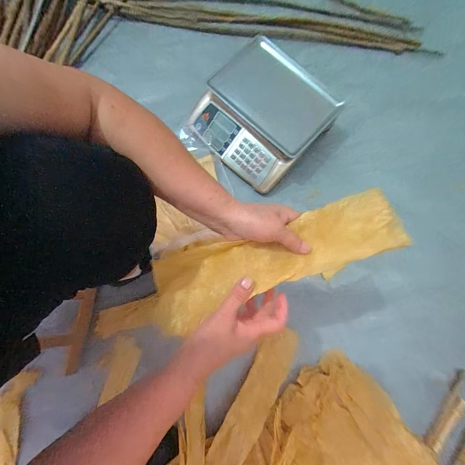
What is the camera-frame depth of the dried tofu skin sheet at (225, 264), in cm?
30.1
